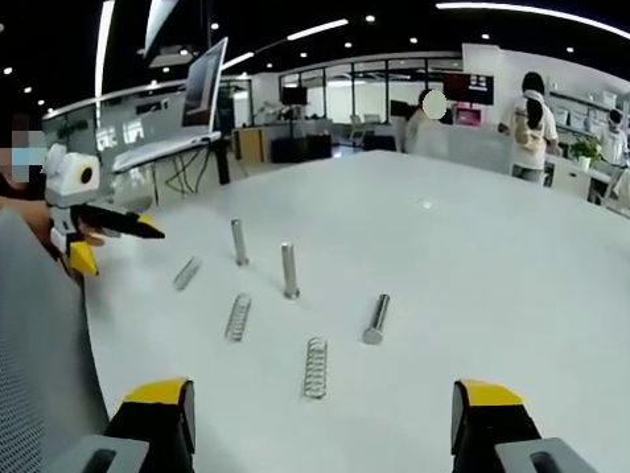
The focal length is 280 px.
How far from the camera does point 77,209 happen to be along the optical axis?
0.28 m

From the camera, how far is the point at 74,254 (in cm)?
20.9

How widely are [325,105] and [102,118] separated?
4.79 m

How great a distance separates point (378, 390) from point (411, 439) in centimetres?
4.6

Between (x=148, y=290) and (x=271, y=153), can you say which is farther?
(x=271, y=153)

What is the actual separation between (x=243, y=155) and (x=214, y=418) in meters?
5.93

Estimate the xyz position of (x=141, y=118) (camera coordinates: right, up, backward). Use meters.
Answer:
(-3.355, 2.405, -4.391)

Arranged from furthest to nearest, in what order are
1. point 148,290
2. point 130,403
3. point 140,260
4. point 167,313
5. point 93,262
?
point 140,260
point 148,290
point 167,313
point 93,262
point 130,403

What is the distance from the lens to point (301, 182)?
28.59 inches

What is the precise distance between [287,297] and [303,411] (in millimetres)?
133

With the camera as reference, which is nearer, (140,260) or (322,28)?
(140,260)

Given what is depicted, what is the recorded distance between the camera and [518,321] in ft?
0.71

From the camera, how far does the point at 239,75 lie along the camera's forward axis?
5563 millimetres

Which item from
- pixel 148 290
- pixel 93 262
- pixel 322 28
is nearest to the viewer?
pixel 93 262

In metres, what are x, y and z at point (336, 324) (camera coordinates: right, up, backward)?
(0.019, -0.078, -0.241)

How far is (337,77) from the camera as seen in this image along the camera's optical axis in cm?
570.0

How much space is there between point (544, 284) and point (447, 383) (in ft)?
0.73

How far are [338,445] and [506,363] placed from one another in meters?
0.15

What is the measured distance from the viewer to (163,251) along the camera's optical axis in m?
0.40

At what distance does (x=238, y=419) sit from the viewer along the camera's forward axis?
15.4 cm

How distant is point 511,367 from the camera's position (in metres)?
0.17

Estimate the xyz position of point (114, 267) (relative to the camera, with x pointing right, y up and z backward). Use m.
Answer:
(-0.319, -0.042, -0.360)
